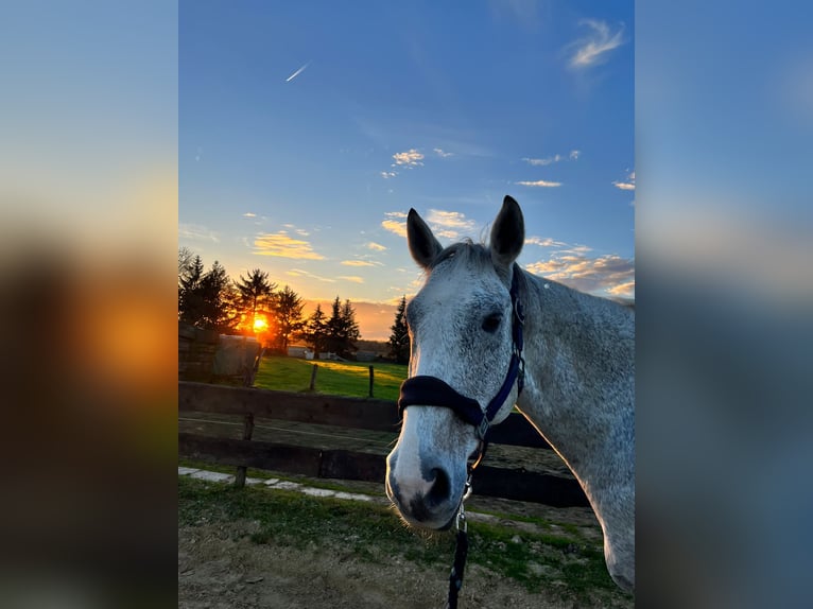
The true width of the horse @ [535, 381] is 0.63 metres.
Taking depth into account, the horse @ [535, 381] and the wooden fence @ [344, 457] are 1.49 metres apart.
